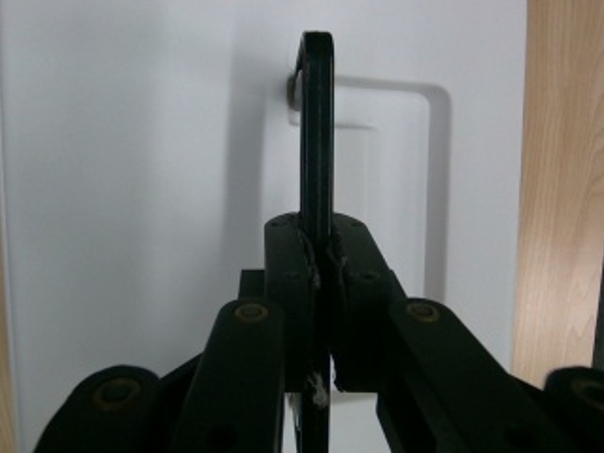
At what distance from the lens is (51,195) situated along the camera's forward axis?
170 mm

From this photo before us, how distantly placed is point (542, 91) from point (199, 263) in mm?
308

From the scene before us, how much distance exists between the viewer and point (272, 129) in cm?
19.2

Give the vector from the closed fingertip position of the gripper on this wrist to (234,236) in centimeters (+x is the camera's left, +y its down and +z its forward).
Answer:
(3.4, -0.2, 8.1)

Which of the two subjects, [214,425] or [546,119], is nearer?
[214,425]

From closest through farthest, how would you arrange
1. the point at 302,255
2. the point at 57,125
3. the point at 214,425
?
the point at 214,425
the point at 302,255
the point at 57,125

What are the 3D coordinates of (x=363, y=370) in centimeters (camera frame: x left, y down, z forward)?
(-1.2, 2.8, 8.0)

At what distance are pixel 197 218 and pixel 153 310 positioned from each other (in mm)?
48

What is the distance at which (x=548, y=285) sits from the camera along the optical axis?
35.6 centimetres

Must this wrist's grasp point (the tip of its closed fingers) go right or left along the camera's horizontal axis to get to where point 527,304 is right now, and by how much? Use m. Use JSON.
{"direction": "right", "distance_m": 0.185}

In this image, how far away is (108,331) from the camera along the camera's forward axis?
0.184m

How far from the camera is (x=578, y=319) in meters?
0.369

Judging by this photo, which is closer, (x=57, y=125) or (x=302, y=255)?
(x=302, y=255)

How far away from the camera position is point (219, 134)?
7.32 inches

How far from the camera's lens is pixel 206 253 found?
0.191 m

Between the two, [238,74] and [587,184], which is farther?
[587,184]

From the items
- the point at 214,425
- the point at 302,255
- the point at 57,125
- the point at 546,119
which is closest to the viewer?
the point at 214,425

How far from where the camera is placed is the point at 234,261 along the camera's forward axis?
19.5cm

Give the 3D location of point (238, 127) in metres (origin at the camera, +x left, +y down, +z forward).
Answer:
(0.029, -0.046, 0.188)

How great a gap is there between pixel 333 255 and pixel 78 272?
0.452 ft

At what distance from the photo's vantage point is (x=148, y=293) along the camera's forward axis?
0.186 meters

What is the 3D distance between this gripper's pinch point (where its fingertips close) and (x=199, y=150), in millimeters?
96

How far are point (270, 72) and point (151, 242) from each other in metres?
0.095

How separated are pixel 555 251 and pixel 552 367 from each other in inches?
3.96

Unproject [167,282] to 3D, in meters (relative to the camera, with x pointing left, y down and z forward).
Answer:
(0.063, 0.026, 0.188)

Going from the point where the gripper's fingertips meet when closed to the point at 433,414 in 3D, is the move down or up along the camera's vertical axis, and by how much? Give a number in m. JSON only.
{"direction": "down", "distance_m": 0.019}

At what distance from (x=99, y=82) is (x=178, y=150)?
4.3cm
